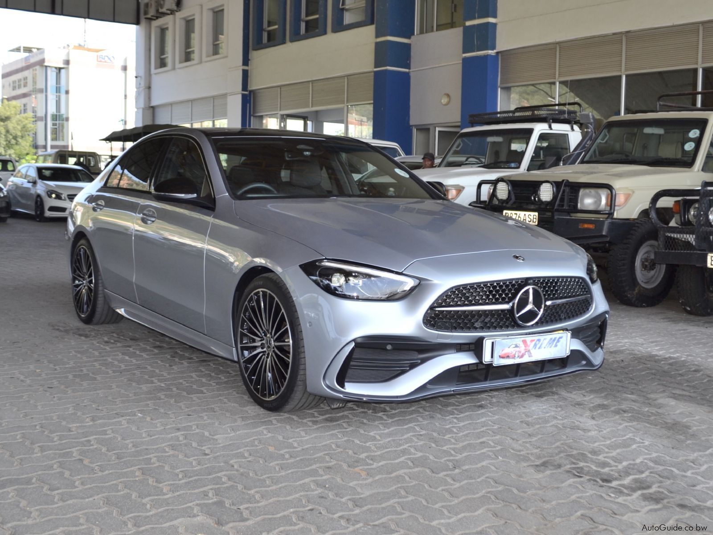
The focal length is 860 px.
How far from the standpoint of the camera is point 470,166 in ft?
41.1

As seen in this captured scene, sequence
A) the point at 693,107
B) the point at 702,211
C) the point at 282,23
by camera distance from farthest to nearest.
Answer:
the point at 282,23, the point at 693,107, the point at 702,211

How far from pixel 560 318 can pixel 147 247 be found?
9.25 ft

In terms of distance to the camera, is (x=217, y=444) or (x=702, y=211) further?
(x=702, y=211)

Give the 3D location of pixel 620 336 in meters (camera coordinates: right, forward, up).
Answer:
(2.24, 7.32, -0.59)

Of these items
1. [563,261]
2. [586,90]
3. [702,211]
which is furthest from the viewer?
[586,90]

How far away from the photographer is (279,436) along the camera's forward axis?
4383 mm

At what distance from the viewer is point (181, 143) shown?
600 cm

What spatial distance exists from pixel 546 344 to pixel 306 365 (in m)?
1.27

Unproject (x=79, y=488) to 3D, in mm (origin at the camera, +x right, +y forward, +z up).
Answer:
(-1163, 3635, -931)

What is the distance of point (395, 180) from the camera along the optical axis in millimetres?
6223

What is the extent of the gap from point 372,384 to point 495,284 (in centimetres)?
82

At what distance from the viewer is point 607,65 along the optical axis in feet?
60.3

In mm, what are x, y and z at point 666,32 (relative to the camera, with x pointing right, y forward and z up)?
(6144, 17109, 4654)

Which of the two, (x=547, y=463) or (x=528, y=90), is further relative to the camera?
(x=528, y=90)

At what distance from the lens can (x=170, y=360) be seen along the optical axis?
6.06 meters

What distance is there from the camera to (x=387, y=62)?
933 inches

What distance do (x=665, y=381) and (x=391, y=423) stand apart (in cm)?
217

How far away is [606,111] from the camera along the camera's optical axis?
18391mm

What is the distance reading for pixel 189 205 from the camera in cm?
550

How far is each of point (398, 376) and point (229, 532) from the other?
1.34 m

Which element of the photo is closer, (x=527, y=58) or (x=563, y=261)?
(x=563, y=261)

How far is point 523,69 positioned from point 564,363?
16.7 m
